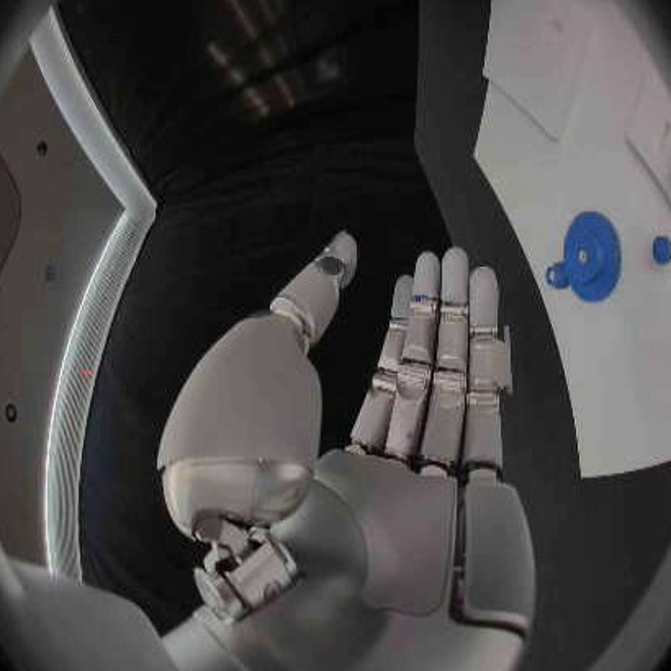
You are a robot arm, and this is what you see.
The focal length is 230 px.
* **range delta the surface at (205, 154) minus the surface at (154, 416):** 279 mm
* **nearer the camera, the surface at (287, 97) or the surface at (200, 179):** the surface at (287, 97)
* **viewer distance to the surface at (203, 118):** 827 mm
* **foreground pick, the surface at (468, 229) vs the surface at (365, 89):** the surface at (468, 229)
